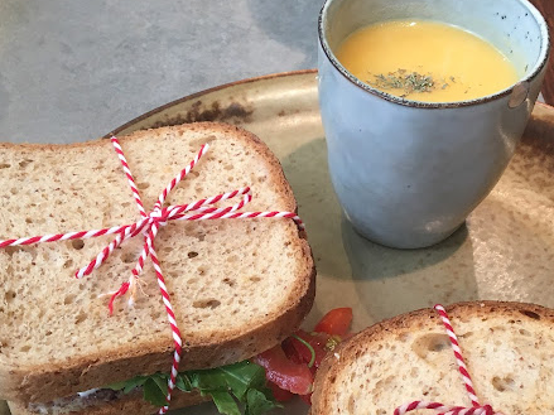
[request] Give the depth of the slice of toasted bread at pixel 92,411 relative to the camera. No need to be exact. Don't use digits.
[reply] thirty-seven centimetres
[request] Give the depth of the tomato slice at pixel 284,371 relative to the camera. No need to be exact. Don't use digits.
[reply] thirty-nine centimetres
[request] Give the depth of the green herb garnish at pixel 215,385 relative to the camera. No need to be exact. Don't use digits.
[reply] thirty-eight centimetres
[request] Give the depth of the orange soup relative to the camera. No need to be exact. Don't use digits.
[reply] forty-two centimetres
